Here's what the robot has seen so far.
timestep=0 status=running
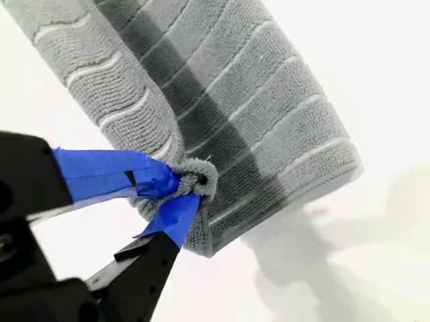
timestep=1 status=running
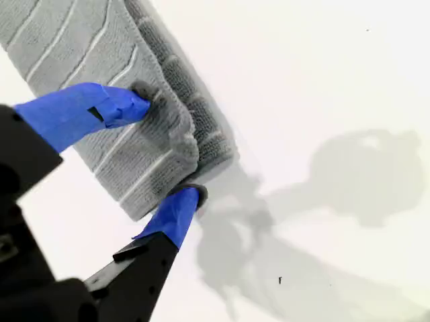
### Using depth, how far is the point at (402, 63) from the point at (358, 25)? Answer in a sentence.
They're about 1.0 inches apart.

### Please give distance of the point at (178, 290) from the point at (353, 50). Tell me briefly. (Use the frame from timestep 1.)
Approximately 7.1 inches.

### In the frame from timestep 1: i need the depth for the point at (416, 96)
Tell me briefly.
Estimated at 5.4 inches.

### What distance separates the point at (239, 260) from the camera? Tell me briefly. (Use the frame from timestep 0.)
Maybe 8.6 inches.

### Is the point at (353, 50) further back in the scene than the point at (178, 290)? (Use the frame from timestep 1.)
No

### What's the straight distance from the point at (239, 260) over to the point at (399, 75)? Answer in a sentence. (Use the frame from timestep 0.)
They're about 6.0 inches apart.

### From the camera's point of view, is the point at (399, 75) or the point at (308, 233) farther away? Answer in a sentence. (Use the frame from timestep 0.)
The point at (308, 233) is deeper.

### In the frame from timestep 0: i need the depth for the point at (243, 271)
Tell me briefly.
8.6 inches.

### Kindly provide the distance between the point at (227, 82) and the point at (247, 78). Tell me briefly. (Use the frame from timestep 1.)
Approximately 0.5 inches.

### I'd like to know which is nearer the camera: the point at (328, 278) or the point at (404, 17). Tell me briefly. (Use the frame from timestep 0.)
Going with the point at (404, 17).

